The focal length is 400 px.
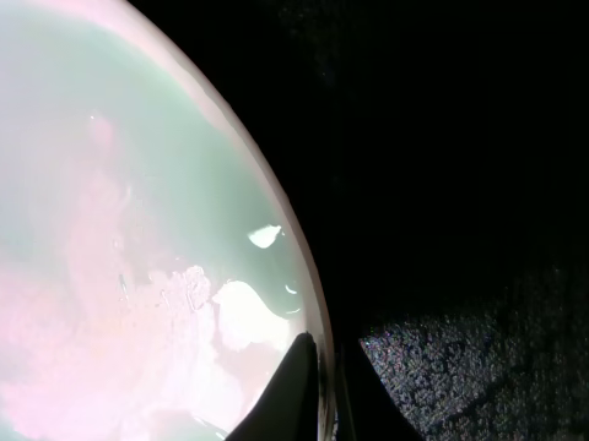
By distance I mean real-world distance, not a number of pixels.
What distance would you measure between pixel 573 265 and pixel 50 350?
5.76 inches

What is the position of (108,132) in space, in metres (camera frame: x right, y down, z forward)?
(-0.045, -0.021, 0.098)

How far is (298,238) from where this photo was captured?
9.4 cm

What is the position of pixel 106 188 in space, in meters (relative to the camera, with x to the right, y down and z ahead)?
(-0.048, -0.008, 0.103)

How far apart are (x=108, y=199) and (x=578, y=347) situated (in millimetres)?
119

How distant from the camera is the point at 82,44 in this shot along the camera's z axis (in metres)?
0.09

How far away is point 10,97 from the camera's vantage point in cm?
10.3

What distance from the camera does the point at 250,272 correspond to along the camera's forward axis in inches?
3.91

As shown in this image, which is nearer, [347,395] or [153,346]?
[347,395]

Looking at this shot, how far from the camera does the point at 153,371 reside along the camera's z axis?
11.8cm

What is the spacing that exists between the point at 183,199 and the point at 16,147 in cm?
4.8

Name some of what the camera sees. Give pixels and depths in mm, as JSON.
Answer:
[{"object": "wet plate", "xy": [88, 245], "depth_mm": 110}]

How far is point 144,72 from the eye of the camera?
9.1 centimetres

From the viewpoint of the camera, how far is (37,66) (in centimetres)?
9.8

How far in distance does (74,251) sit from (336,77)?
85 mm

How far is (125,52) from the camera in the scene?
91 millimetres

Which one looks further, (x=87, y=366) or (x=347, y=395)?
(x=87, y=366)

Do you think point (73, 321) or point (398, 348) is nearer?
point (398, 348)
